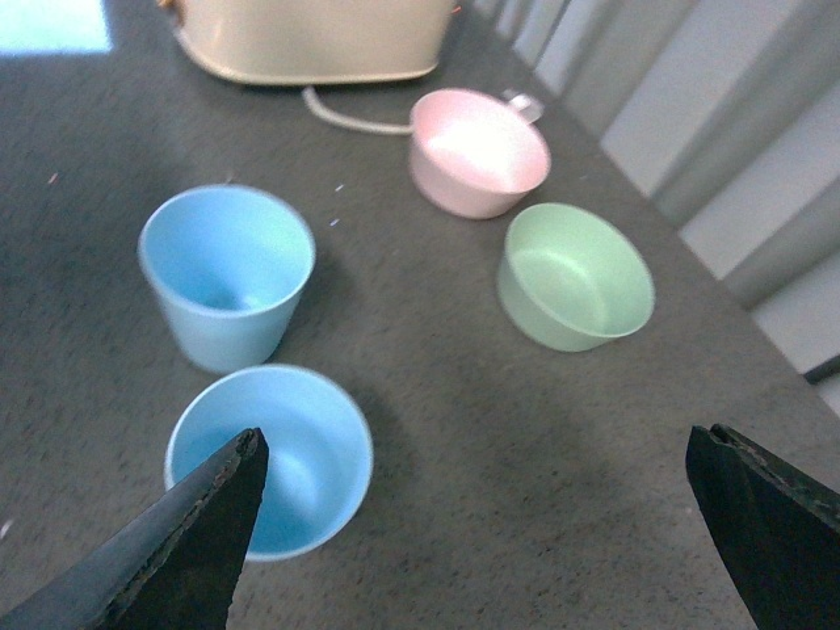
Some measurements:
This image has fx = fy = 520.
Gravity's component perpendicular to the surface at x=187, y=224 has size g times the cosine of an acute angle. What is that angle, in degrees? 77
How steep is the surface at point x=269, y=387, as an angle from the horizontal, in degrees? 79
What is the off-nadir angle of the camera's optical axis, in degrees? 38
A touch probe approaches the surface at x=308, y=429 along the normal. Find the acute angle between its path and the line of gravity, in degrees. 84
